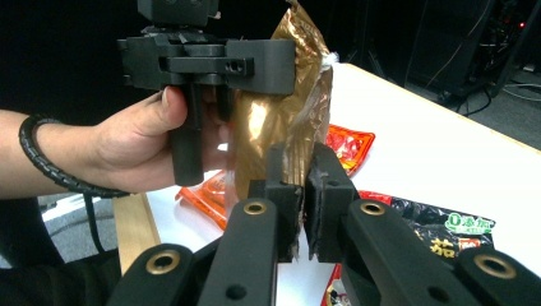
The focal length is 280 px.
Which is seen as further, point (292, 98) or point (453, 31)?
point (453, 31)

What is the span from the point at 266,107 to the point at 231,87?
2.5 cm

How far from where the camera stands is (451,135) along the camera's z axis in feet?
1.415

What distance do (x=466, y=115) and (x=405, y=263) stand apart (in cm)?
176.3

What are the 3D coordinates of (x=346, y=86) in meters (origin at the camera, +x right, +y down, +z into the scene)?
(0.161, -0.141, 0.578)

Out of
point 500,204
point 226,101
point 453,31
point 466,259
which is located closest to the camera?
point 466,259

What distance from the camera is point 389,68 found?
59.82 inches

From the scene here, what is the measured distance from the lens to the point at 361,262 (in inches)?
2.83

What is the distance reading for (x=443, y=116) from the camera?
1.543 ft

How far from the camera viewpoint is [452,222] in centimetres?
29.1

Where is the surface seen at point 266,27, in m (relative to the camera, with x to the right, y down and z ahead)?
(-0.014, -0.572, 1.250)

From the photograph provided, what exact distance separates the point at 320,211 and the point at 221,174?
1.026ft

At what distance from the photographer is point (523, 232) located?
301 millimetres

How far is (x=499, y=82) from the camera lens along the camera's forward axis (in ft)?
4.580

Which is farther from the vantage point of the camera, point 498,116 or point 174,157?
point 498,116

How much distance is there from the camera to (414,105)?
505mm

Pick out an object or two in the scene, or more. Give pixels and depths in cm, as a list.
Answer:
- packet (281, 120): 11.1 cm

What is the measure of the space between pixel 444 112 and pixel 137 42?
1.627ft
